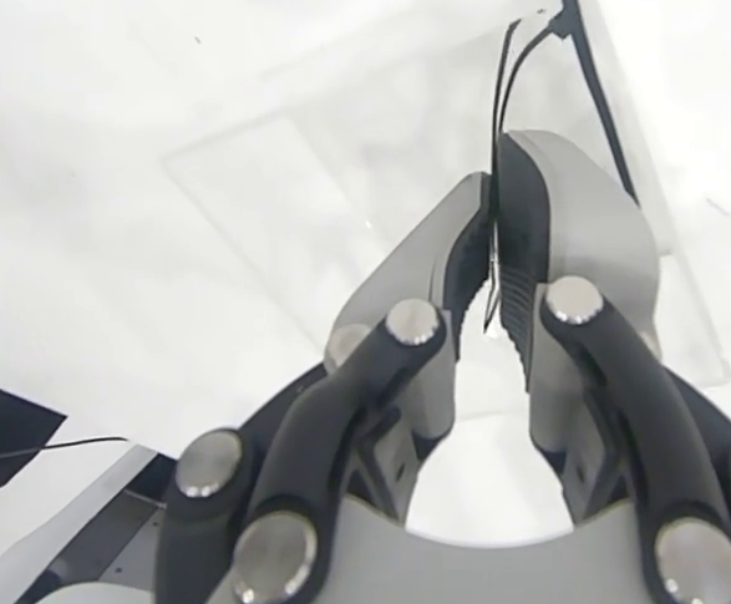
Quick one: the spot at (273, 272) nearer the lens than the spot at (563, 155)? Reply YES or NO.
NO

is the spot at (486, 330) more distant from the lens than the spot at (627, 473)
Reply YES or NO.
YES

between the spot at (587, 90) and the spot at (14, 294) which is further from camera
I'd go with the spot at (14, 294).

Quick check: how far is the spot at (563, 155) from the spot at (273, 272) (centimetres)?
Around 13.1 centimeters.

